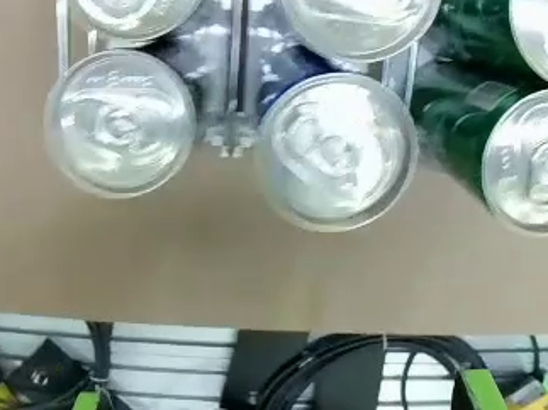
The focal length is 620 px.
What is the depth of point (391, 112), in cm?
18.8
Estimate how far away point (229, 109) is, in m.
0.325
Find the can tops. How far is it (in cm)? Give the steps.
Location: (338, 144)
Endpoints: (257, 152), (416, 152)
Span in the image = 416 - 257 = 159 px
Real span ≈ 5.1 cm
Distance from the camera = focal length × real span / span in the image = 620 × 5.1 / 159 = 19.9 cm
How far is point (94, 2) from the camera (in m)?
0.194
